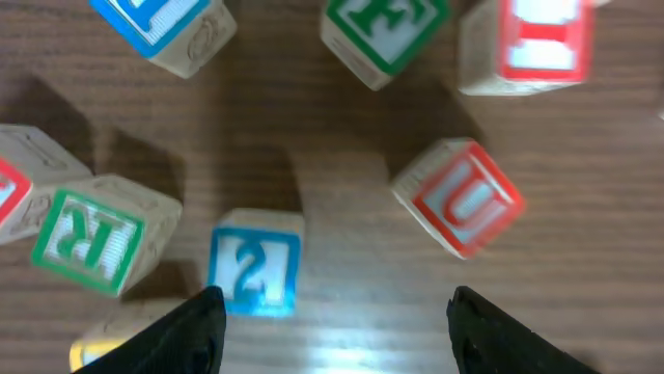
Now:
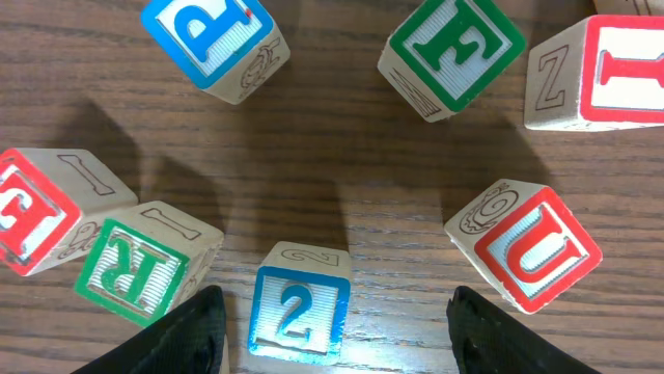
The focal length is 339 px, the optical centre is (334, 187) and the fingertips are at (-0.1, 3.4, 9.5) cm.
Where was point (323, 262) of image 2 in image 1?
[275, 221]
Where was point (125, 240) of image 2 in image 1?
[79, 210]
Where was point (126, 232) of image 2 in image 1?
[79, 202]
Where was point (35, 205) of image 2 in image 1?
out of view
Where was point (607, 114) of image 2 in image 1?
[522, 74]
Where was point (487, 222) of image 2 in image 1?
[423, 177]
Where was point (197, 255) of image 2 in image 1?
[154, 221]
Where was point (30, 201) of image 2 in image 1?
out of view
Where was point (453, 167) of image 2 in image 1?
[396, 131]
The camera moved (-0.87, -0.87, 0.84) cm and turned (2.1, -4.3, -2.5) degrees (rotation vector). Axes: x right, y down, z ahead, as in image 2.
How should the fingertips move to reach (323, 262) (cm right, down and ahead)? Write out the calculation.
In image 1: (275, 221)
Lens distortion: small
Without the rotation = (275, 221) rotated by (-2.1, 4.3, 2.5) degrees = (299, 231)
Shift in y = 231 - 262 = -31 px
Pixels from centre = 231 - 187 = 44 px
Depth = (focal length * move down - pixels from centre * move ahead) / shift = (339 * (-0.87) - 44 * 0.84) / (-31) = (-294.93 - 36.96) / (-31) = -331.89 / (-31) = 10.7 cm
Right of the camera = (x - centre x) * depth / focal length = (323 - 334) * 10.7 / 339 = -0.3 cm
Down from the camera = (y - centre y) * depth / focal length = (262 - 187) * 10.7 / 339 = 2.4 cm
From the fingertips = (right, down, depth) - fingertips = (-0.3, 2.4, 10.7) - (-0.1, 3.4, 9.5) = (-0.2, -1.0, 1.2) cm
Is that point where the fingertips would close? maybe
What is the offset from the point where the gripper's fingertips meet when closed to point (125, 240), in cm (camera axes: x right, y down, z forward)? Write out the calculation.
In image 1: (79, 210)
Lens distortion: small
Without the rotation = (79, 210) rotated by (-2.1, 4.3, 2.5) degrees = (115, 211)
Shift in y = 211 - 240 = -29 px
Pixels from centre = 211 - 187 = 24 px
Depth = (focal length * move down - pixels from centre * move ahead) / shift = (339 * (-0.87) - 24 * 0.84) / (-29) = (-294.93 - 20.16) / (-29) = -315.09 / (-29) = 10.9 cm
Right of the camera = (x - centre x) * depth / focal length = (125 - 334) * 10.9 / 339 = -6.7 cm
Down from the camera = (y - centre y) * depth / focal length = (240 - 187) * 10.9 / 339 = 1.7 cm
From the fingertips = (right, down, depth) - fingertips = (-6.7, 1.7, 10.9) - (-0.1, 3.4, 9.5) = (-6.6, -1.7, 1.4) cm
Is that point where the fingertips would close? no
